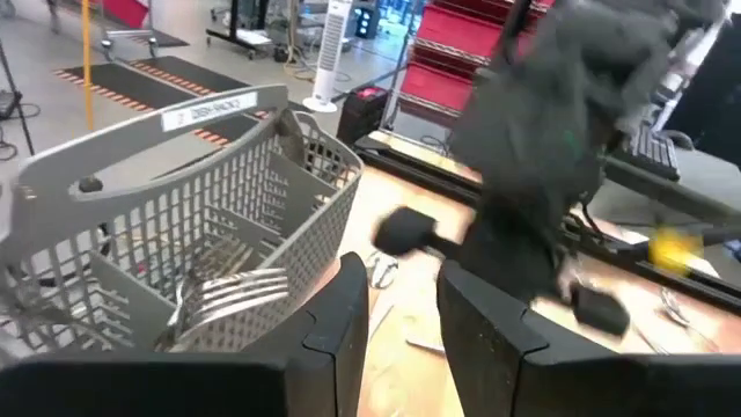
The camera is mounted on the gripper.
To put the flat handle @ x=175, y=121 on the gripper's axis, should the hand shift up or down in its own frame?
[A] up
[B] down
A

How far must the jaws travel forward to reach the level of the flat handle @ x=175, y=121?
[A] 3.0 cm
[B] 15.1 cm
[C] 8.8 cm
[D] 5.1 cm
B

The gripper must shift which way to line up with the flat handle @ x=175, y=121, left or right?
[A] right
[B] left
B

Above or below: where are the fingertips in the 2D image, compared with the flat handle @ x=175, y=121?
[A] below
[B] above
A

